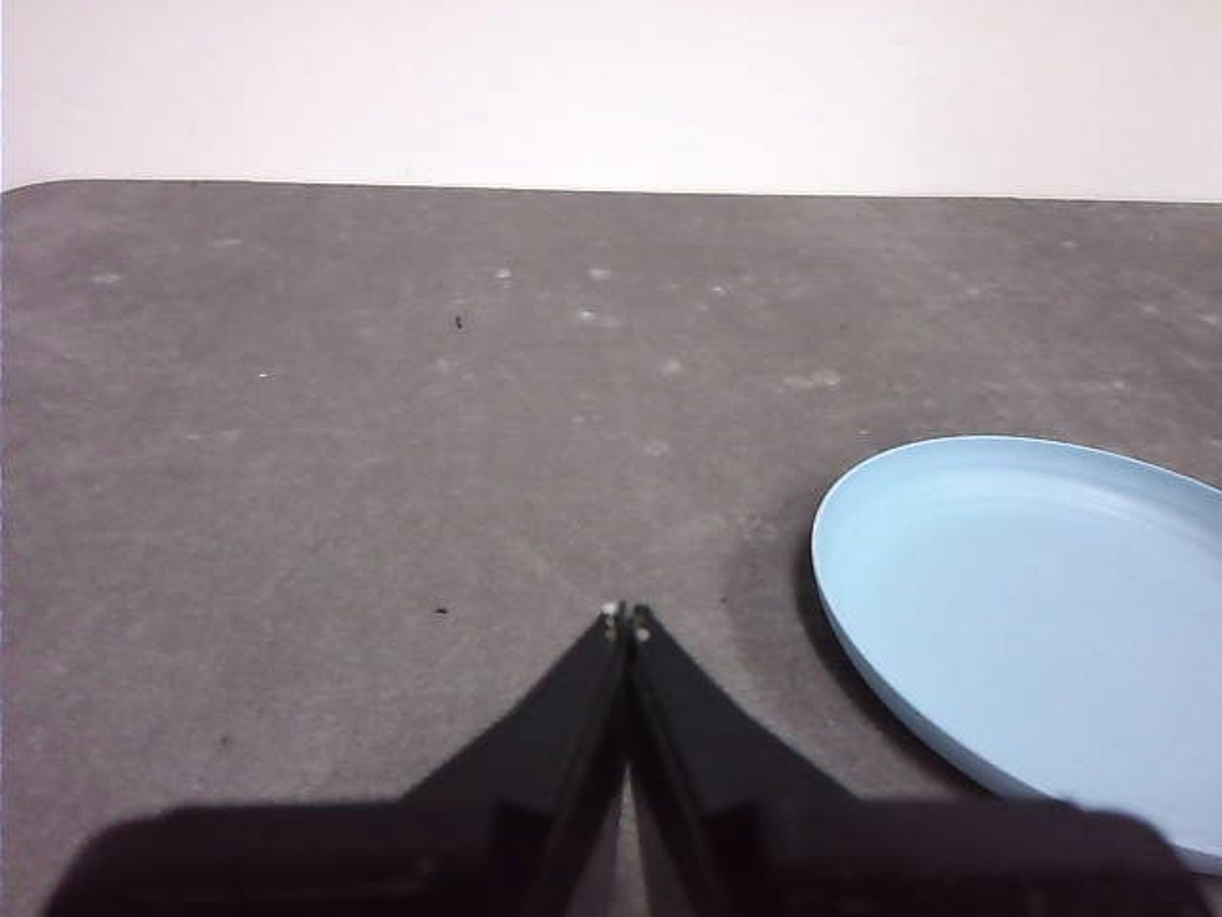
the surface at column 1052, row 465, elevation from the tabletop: 2 cm
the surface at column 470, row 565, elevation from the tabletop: 0 cm
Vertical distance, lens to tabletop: 21 cm
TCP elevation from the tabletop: 11 cm
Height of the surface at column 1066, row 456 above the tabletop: 2 cm
